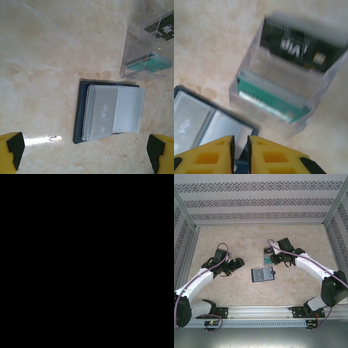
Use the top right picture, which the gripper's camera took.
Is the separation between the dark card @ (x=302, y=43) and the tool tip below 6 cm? no
